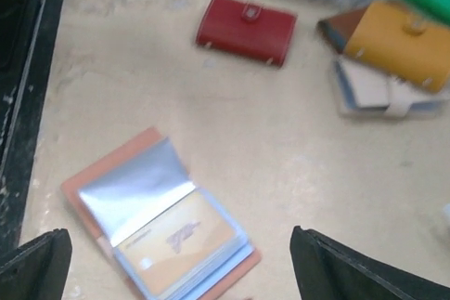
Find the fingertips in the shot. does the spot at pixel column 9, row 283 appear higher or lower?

In the shot, the spot at pixel column 9, row 283 appears lower than the fingertips.

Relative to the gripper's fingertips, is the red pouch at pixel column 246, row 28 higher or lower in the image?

The red pouch at pixel column 246, row 28 is higher in the image.

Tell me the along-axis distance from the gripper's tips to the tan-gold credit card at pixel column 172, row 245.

Close to 10.9 cm.

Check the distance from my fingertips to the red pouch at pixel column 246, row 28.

It measures 37.1 cm.

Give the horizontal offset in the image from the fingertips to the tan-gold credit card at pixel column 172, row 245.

Should be 0.8 cm left.

